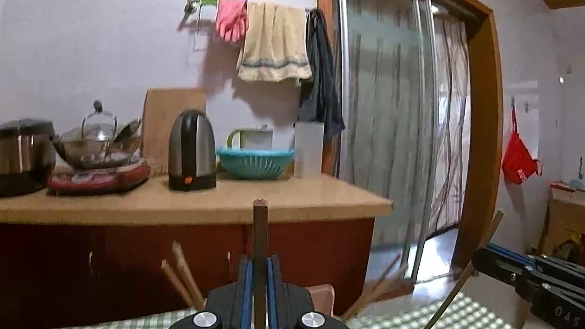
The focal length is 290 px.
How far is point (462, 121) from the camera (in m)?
1.74
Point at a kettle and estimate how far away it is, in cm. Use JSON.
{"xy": [192, 150], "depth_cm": 77.7}
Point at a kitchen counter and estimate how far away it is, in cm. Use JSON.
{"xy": [186, 201], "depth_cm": 70.1}
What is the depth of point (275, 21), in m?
1.04
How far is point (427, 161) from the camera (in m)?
1.58
